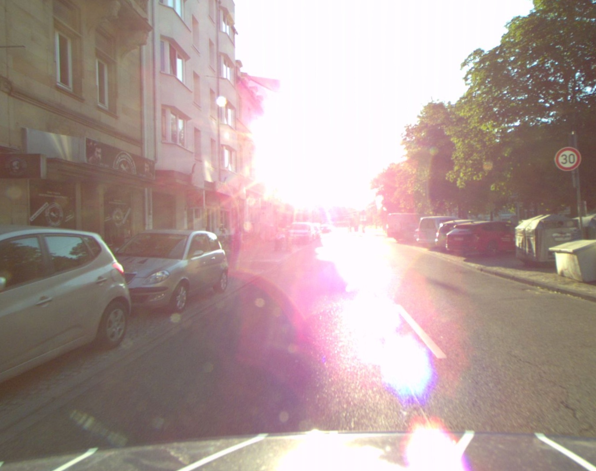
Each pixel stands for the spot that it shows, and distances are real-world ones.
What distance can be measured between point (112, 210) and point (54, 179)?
14.1ft

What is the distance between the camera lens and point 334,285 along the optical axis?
428 inches

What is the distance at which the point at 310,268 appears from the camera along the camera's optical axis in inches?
623

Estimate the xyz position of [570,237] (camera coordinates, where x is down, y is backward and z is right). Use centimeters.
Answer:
(5, -1099, 796)

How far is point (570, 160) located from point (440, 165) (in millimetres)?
19980

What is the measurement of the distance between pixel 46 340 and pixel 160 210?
1550 centimetres

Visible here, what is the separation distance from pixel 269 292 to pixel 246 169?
21.4m

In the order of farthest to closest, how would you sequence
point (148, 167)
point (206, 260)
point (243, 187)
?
point (243, 187), point (148, 167), point (206, 260)

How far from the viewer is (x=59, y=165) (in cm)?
940

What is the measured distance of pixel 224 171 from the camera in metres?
24.3

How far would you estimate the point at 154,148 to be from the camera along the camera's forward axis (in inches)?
621

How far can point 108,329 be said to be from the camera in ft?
17.8

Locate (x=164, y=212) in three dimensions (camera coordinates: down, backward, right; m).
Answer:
(-1.07, -19.19, -6.04)

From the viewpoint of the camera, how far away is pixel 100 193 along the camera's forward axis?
1270cm

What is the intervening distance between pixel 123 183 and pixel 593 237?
45.2 ft

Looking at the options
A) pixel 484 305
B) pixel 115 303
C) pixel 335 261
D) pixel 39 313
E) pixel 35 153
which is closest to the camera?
pixel 39 313

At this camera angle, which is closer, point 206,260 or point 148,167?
point 206,260

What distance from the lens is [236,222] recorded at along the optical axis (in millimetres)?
27627

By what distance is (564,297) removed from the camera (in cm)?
786

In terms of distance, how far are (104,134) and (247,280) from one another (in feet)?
20.4

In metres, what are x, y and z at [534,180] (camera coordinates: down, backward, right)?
(-2.55, -17.69, 11.08)

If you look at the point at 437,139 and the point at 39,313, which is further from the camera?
the point at 437,139

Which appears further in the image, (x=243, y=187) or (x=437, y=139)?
(x=437, y=139)
